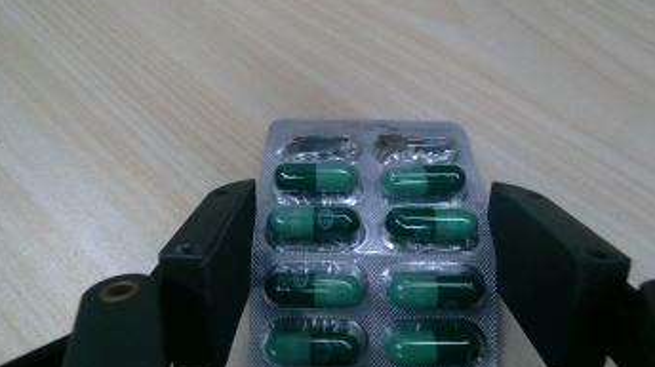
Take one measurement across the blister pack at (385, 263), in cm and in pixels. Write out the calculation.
True size ≈ 4.7 cm
Edges: (254, 263), (494, 263)
Apparent size = 494 - 254 = 240 px
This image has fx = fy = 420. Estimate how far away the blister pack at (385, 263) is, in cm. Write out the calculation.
Depth = focal length · true size / apparent size = 420 · 4.7 / 240 = 8.2 cm
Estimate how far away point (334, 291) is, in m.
0.07
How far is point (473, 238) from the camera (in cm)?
8.0
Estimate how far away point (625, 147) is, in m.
0.12
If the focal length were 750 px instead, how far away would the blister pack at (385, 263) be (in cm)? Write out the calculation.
Depth = focal length · true size / apparent size = 750 · 4.7 / 240 = 14.7 cm
